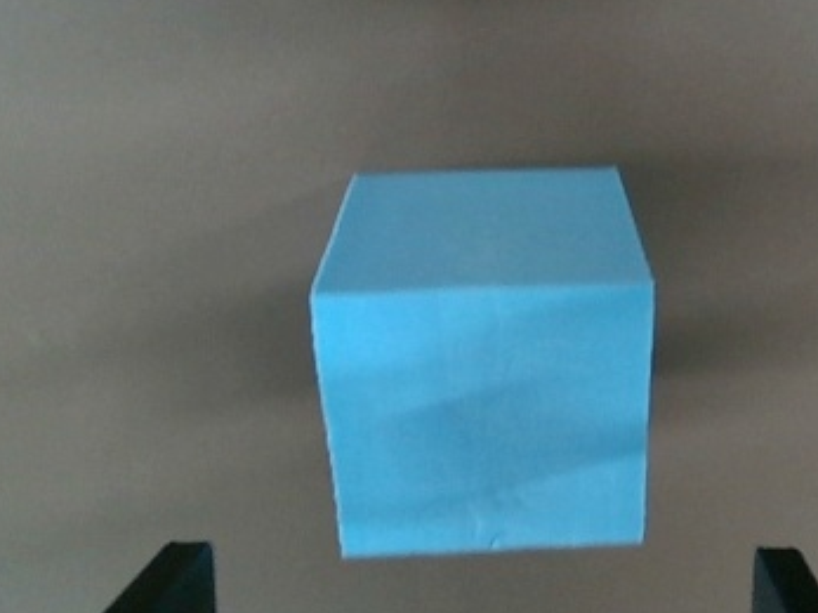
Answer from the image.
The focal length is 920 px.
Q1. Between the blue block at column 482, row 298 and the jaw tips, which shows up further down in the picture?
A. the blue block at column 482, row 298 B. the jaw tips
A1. B

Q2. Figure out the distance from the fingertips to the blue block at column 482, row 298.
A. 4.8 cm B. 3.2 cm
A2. A

